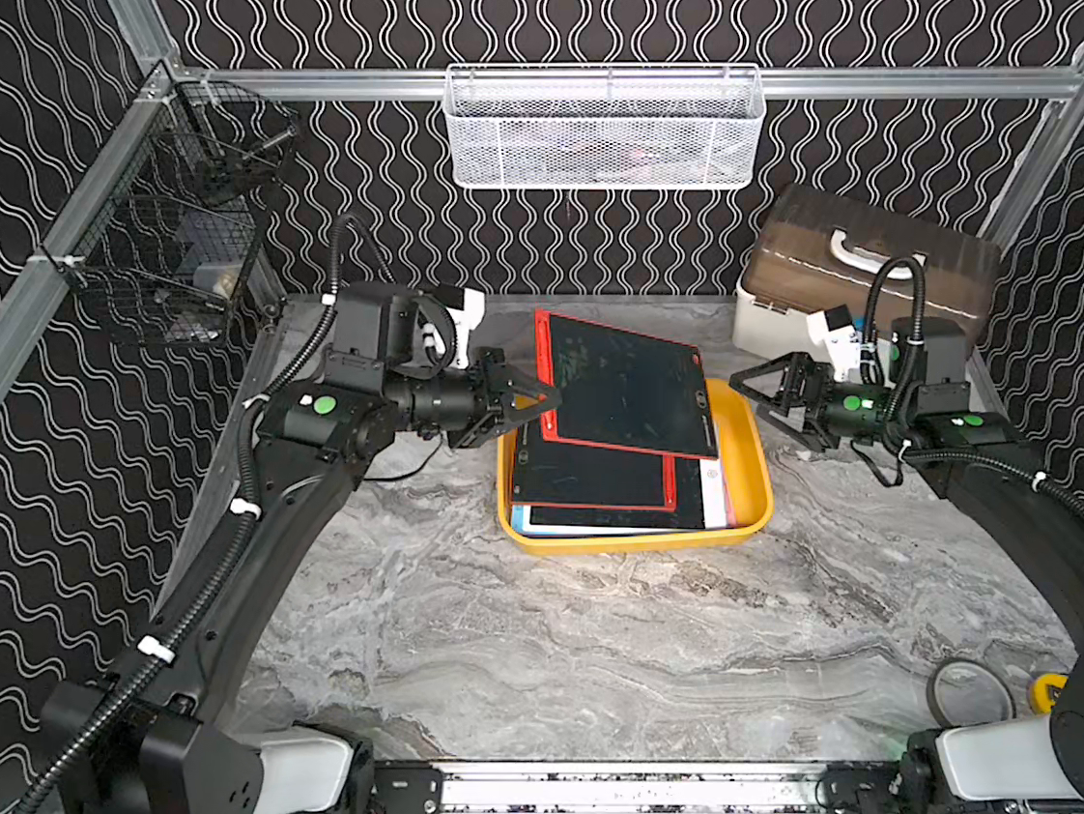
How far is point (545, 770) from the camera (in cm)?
79.0
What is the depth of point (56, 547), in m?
0.755
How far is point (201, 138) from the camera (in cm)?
99.6
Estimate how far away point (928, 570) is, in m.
0.927
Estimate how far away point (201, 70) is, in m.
0.939
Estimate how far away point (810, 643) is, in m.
0.869
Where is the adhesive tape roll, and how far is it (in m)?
(961, 690), 0.834 m
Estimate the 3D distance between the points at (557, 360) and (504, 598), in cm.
34.9
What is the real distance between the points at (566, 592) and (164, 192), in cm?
74.6
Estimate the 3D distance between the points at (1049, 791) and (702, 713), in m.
0.365
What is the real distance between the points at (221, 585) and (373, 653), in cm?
47.4
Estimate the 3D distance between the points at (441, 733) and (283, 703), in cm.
18.8
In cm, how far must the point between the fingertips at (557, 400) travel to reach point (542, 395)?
1.6
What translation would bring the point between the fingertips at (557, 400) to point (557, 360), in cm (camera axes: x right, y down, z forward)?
-0.1, -4.0, 2.7
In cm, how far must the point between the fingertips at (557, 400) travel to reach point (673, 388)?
16.3
